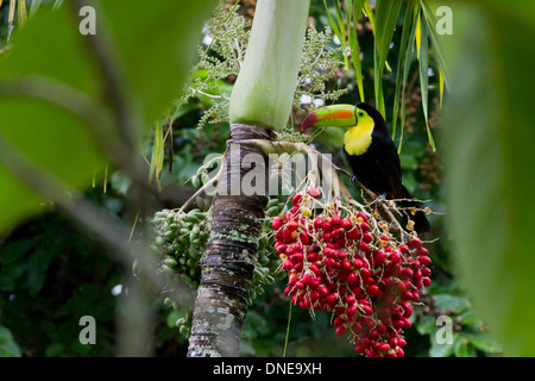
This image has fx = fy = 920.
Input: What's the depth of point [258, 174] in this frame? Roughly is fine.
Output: Depth: 2.2 m.
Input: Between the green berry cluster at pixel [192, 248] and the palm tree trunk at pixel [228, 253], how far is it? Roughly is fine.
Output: I'd say 0.3 m.
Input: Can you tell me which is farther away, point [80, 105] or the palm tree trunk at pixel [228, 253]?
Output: The palm tree trunk at pixel [228, 253], I'd say.
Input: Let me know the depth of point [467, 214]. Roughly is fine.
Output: Estimated at 1.0 m.
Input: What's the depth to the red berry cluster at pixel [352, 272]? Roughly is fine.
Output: That's 2.1 m.
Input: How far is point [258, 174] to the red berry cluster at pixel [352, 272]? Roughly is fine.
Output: Approximately 0.3 m.
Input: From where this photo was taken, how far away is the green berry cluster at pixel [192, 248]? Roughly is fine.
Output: About 2.4 m from the camera.
